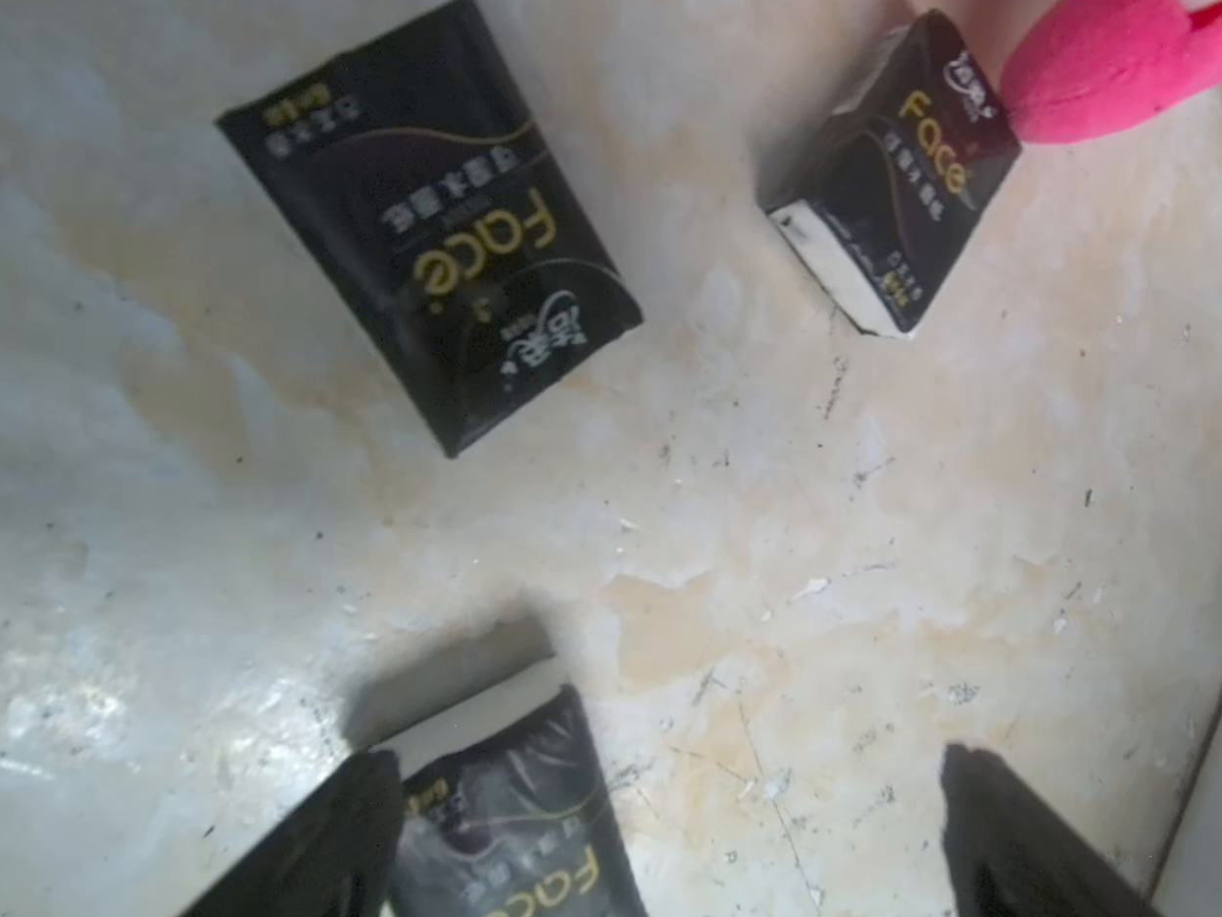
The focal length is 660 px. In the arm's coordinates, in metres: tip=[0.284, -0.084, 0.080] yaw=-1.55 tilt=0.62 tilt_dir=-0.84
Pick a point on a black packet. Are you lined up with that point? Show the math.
Black packet: pixel (396, 150)
Going straight down, the gripper lands at: (549, 618)
Gap right in the image: about -0.032 m
Gap up in the image: about 0.090 m
Image right, in the arm's axes = (cos(yaw), sin(yaw)) = (cos(-1.55), sin(-1.55)) = (0.021, -1.000)
Image up, in the arm's axes = (-sin(yaw), cos(yaw)) = (1.000, 0.021)
Move = gap right * image right + gap up * image up = -0.032 * (0.021, -1.000) + 0.090 * (1.000, 0.021) = (0.089, 0.034) m
Target = tip + move = (0.284, -0.084) + (0.089, 0.034) = (0.373, -0.050) m
Distance to move = sqrt(0.089^2 + 0.034^2) = 0.095 m
Lined up (within 0.02 m)? 0.095 >= 0.02, so no
